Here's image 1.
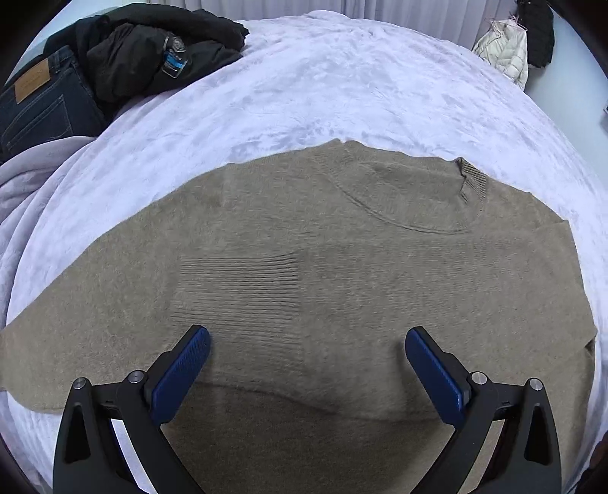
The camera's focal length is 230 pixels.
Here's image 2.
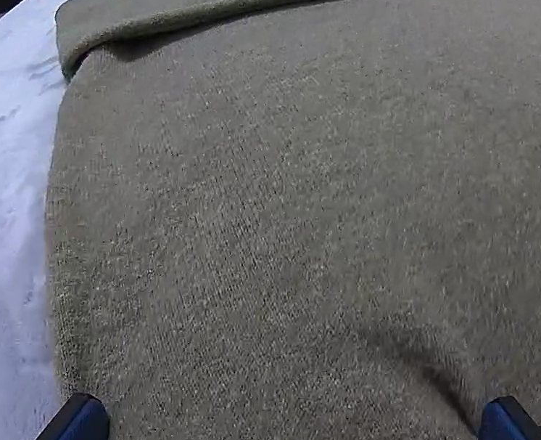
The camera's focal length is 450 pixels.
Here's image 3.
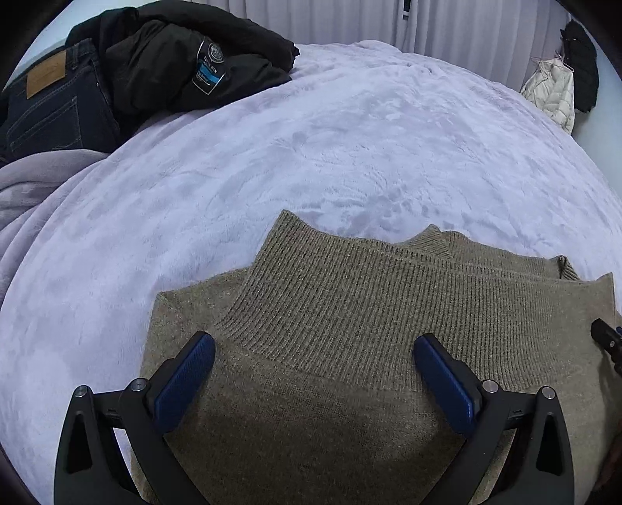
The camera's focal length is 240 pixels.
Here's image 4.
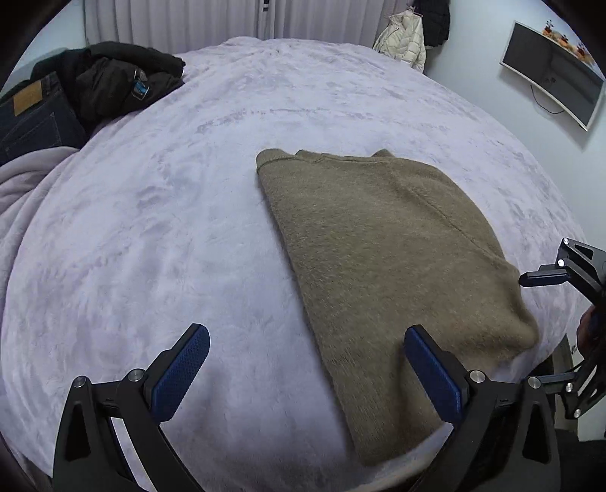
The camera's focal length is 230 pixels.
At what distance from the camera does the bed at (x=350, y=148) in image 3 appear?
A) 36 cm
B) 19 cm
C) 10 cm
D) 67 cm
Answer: B
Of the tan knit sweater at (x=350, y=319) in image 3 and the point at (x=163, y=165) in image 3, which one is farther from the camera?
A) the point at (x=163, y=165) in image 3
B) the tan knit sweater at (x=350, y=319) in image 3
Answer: A
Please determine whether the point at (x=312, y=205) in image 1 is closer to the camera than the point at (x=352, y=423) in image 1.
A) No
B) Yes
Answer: A
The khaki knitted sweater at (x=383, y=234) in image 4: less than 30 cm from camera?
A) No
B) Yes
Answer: B
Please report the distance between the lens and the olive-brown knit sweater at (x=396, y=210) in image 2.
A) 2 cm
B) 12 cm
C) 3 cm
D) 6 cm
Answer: B
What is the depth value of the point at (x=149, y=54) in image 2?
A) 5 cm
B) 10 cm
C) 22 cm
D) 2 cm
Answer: C
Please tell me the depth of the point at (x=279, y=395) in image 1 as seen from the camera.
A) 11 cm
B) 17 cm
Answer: A
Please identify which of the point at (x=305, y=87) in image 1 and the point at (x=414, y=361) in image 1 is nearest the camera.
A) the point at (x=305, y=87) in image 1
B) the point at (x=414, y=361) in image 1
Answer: B
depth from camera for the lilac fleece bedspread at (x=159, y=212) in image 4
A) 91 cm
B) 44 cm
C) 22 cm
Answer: C
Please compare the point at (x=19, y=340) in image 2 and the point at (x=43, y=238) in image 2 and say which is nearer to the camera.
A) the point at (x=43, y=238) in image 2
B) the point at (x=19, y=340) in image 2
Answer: B
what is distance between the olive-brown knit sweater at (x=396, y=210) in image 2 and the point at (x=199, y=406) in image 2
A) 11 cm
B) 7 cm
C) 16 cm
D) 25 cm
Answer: B
